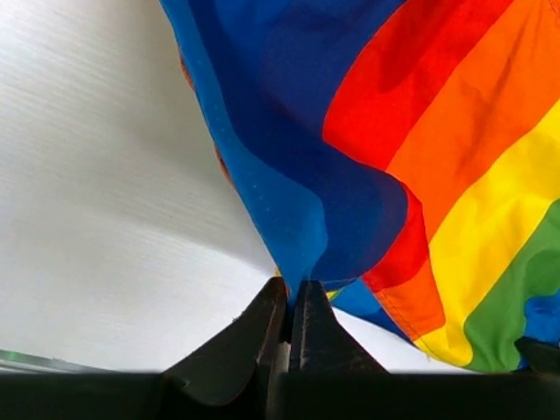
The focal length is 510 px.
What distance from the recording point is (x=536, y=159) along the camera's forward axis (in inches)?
14.26

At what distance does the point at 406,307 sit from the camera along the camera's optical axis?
0.389 meters

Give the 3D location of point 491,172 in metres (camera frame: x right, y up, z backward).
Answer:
(0.155, 0.028, -0.361)

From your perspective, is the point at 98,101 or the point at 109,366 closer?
the point at 98,101

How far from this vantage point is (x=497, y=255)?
393 mm

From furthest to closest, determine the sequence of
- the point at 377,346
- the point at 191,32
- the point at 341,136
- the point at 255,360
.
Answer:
1. the point at 377,346
2. the point at 341,136
3. the point at 191,32
4. the point at 255,360

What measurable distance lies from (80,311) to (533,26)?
35.4 centimetres

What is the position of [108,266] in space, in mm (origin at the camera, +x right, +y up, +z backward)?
(-112, -37, -337)

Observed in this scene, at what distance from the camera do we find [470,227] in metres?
0.380

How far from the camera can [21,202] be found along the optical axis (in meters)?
0.309

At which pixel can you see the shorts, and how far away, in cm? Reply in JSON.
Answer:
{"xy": [451, 113], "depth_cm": 33.4}

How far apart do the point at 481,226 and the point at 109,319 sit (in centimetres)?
28.2

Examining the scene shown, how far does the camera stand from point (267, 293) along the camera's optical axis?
128mm

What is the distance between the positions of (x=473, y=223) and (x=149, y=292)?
24.4cm

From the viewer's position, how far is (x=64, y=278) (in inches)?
13.12

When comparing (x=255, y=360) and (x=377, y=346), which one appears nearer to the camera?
(x=255, y=360)

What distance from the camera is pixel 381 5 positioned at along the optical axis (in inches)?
11.52

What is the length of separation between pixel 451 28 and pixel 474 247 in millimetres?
169
